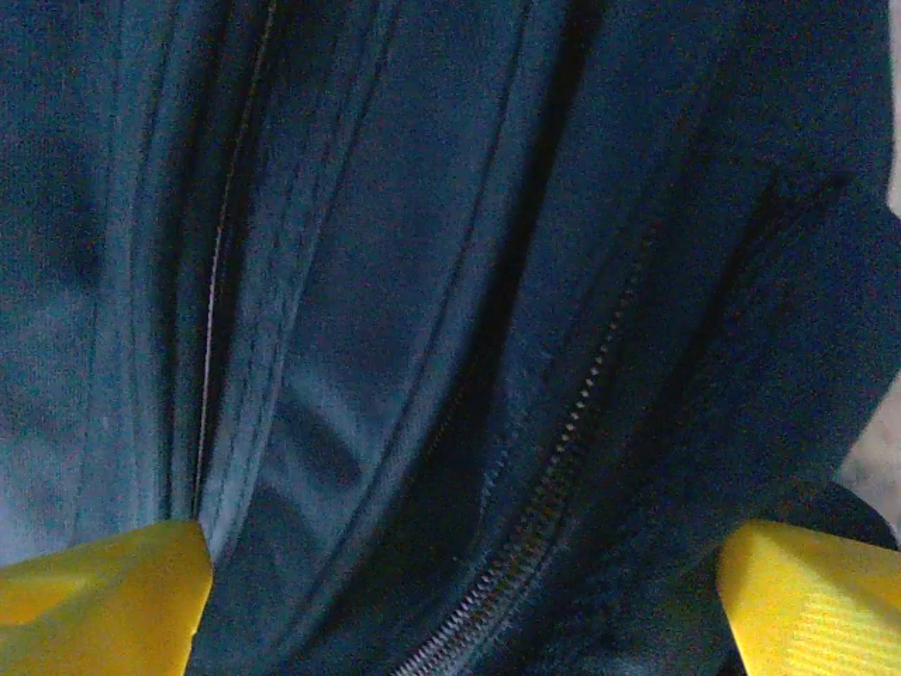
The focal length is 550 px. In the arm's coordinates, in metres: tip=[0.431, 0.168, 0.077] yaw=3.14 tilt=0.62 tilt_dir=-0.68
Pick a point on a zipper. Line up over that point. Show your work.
Zipper: at (563, 480)
Going straight down, the gripper lands at: (479, 532)
Offset right in the picture ≈ 0.014 m
Offset up in the picture ≈ 0.010 m
Picture right, in the arm's axes = (cos(yaw), sin(yaw)) = (cos(3.14), sin(3.14)) = (-1.000, 0.002)
Picture up, in the arm's axes = (-sin(yaw), cos(yaw)) = (-0.002, -1.000)
Move = offset right × picture right + offset up × picture up = 0.014 × (-1.000, 0.002) + 0.010 × (-0.002, -1.000) = (-0.014, -0.010) m
Target = tip + move = (0.431, 0.168) + (-0.014, -0.010) = (0.417, 0.158) m
Distance to move = √((-0.014)² + (-0.010)²) = 0.017 m
Lined up already (within 0.02 m)? 0.017 < 0.02, so yes
